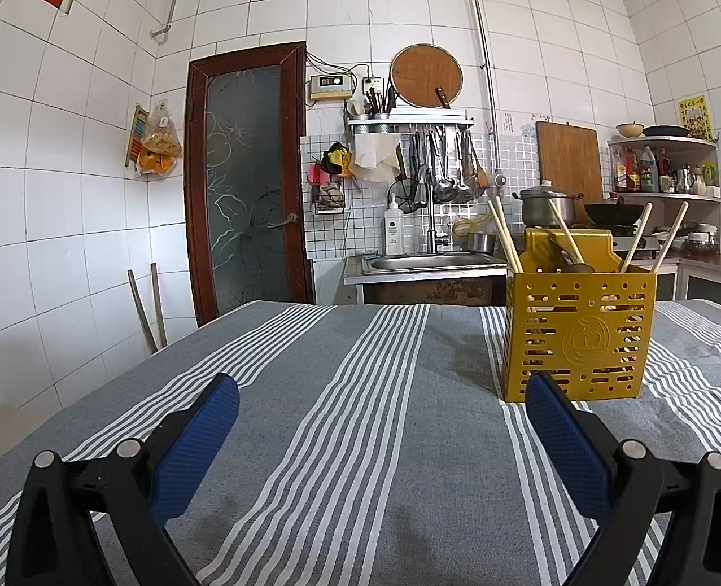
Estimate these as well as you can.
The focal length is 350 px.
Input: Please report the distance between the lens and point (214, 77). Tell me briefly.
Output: Its depth is about 1.46 meters.
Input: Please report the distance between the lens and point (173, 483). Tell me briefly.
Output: Its depth is about 0.07 meters.
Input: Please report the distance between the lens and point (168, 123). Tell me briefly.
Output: Its depth is about 1.39 meters.
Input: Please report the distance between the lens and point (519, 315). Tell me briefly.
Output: Its depth is about 0.29 meters.
